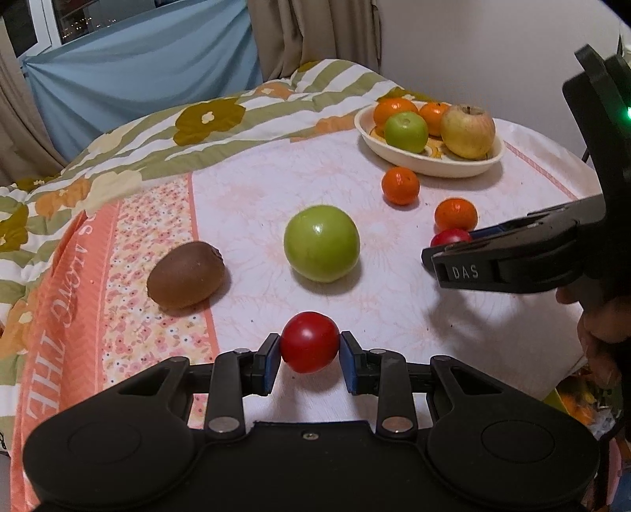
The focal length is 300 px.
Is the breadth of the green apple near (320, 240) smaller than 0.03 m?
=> No.
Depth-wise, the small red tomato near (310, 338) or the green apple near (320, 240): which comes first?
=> small red tomato
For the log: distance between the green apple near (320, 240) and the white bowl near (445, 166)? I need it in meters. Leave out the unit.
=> 0.171
